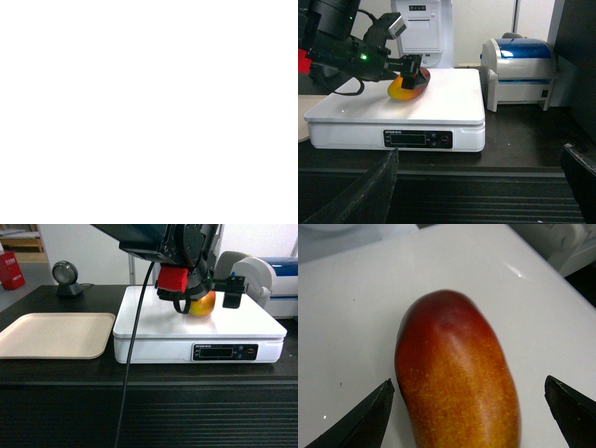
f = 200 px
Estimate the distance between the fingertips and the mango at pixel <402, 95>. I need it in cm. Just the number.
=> 32.3
